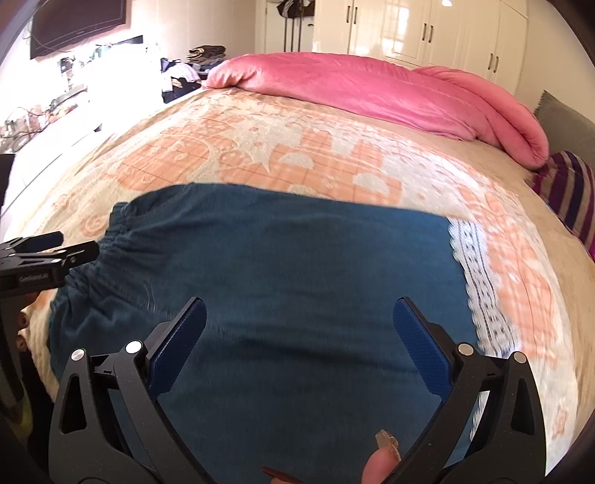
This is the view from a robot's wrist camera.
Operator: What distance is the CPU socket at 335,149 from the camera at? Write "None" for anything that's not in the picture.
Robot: None
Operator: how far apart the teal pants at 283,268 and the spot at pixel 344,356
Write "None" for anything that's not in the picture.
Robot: 9.9 cm
